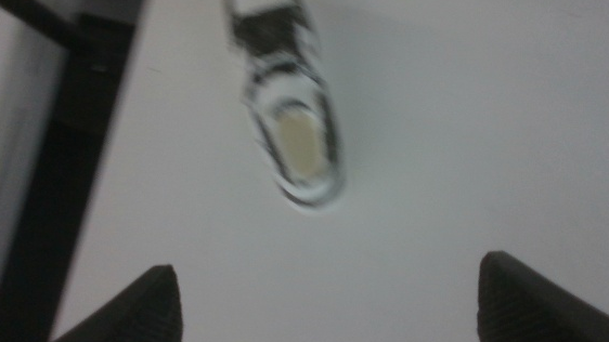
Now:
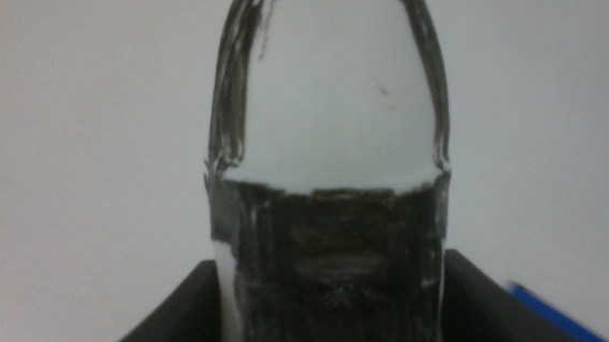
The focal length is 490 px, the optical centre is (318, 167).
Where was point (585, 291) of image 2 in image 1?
out of view
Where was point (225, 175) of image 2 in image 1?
moved
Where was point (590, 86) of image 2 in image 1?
out of view
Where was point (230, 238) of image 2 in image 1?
on the gripper
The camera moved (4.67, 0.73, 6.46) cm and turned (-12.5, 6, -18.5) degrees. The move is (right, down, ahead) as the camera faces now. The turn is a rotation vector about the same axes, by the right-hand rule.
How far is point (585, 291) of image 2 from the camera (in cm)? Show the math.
Same point in image 1: out of view, so can't triangulate
Depth ≈ 29.2 cm
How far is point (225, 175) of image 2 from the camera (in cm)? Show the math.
Same point in image 1: it moved, so can't triangulate
Depth ≈ 8.8 cm
